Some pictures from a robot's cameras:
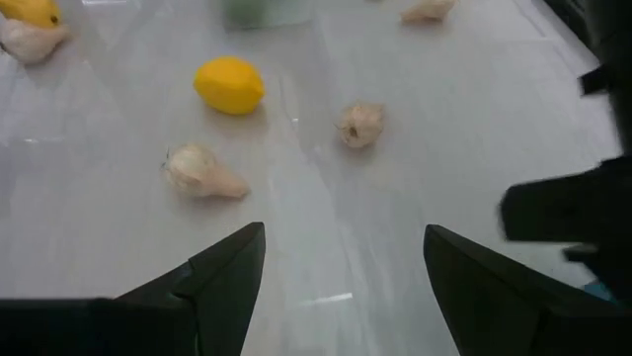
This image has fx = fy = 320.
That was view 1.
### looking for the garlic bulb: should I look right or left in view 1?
left

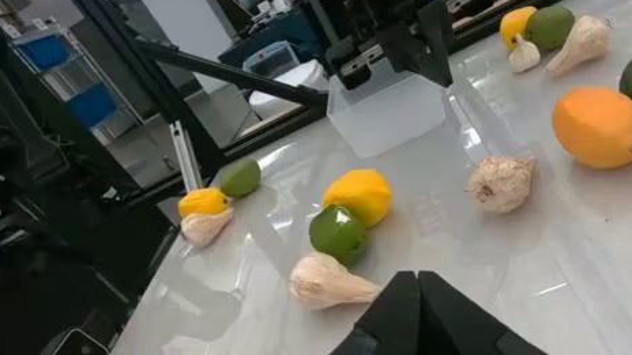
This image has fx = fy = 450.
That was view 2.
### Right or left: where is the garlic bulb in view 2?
right

